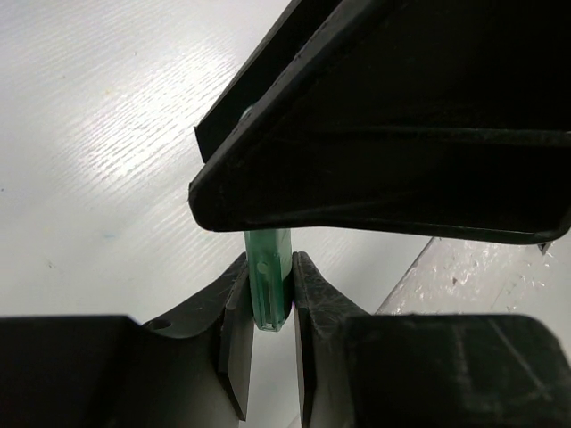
depth from camera for the spot at pixel (459, 135)
Give it in cm. -> 6.6
Depth estimate for the spot at pixel (444, 298), please. Give it in cm. -> 31.1
Does the spot at pixel (332, 288) fall at a range of less than 5 centimetres from the camera? -> nope
Find the depth of the spot at pixel (433, 167). Give it in cm. -> 7.3
Pick the nearer of the spot at pixel (432, 123) and the spot at pixel (371, 293). -> spot at pixel (432, 123)
What's the depth of the spot at pixel (253, 76) in this frame? Give it in cm. -> 8.9
